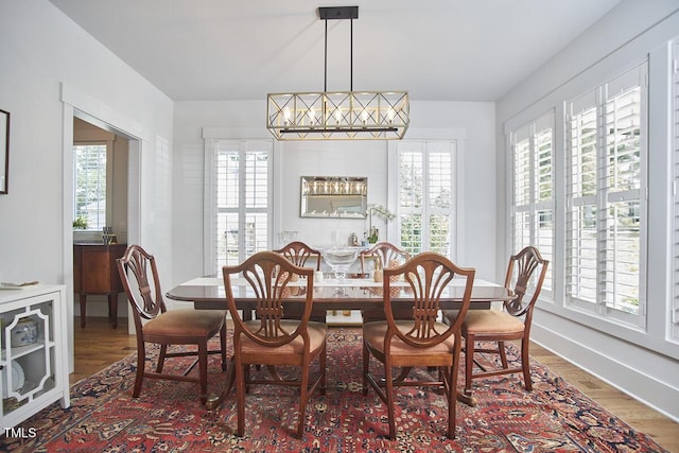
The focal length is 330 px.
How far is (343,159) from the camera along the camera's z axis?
13.7 ft

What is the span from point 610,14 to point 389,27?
1628 millimetres

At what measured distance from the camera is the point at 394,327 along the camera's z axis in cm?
171

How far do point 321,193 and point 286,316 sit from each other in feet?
7.75

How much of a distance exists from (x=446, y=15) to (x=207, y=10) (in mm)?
1796

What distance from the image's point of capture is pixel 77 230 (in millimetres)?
4098

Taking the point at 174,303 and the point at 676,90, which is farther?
the point at 174,303

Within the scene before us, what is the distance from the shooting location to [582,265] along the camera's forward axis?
271 centimetres

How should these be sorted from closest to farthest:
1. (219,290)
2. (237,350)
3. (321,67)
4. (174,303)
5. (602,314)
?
(237,350), (219,290), (602,314), (321,67), (174,303)

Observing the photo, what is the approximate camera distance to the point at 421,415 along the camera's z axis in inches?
75.2

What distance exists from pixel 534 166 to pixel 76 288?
506 cm

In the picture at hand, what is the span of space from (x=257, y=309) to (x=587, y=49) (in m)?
3.25

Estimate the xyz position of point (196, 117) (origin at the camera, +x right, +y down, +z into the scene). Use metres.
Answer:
(-1.83, -1.40, 4.21)

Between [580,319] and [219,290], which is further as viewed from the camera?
[580,319]

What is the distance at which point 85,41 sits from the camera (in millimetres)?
2717

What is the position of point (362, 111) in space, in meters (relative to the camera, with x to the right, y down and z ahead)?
(0.17, -0.86, 2.45)

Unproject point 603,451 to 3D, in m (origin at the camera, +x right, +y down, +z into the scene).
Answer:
(1.29, 1.10, 1.61)

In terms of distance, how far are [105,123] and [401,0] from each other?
2707mm

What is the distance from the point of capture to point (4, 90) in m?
2.03

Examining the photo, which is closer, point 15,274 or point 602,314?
point 15,274

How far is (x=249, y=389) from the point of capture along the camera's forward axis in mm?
2199

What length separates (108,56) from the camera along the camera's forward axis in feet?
9.86

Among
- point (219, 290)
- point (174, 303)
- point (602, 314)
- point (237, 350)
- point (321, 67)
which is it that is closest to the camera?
point (237, 350)
